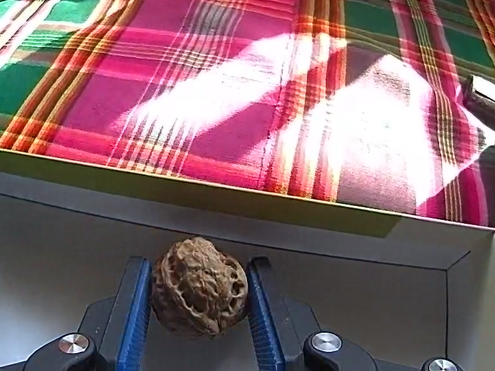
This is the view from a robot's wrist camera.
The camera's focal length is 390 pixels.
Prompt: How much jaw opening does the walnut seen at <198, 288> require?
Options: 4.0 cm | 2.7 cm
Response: 2.7 cm

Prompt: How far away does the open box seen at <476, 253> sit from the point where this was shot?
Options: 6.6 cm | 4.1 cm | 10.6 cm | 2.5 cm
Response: 10.6 cm

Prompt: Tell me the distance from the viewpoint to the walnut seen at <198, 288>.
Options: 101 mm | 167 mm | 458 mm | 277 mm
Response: 101 mm

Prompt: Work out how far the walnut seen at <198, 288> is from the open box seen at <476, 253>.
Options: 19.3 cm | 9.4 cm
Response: 9.4 cm

